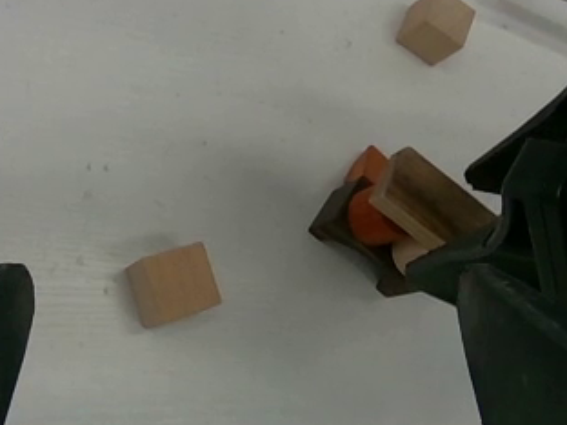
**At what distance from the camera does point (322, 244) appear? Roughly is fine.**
0.38 metres

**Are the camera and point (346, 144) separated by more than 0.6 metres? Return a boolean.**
false

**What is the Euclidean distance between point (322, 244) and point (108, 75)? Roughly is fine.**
0.14 metres

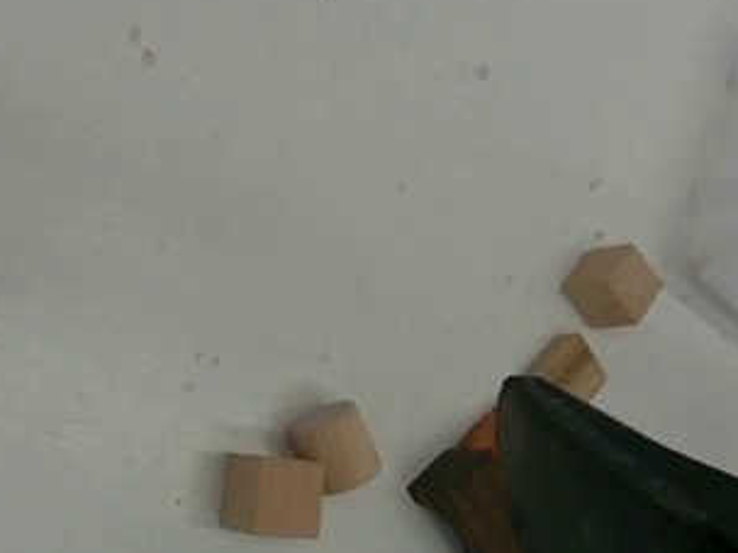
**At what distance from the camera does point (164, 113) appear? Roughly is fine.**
0.39 metres

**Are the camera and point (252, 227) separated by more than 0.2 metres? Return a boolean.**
true

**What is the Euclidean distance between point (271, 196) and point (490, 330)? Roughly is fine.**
0.13 metres

